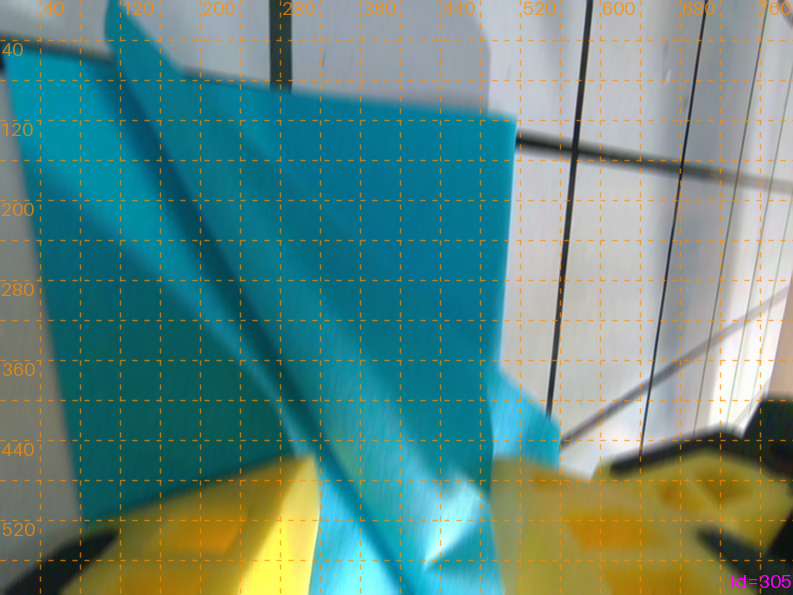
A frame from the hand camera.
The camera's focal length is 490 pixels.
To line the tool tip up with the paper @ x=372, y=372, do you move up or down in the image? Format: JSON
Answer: {"value": "up"}
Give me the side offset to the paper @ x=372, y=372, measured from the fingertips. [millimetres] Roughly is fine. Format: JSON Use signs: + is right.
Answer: {"right_mm": -5}
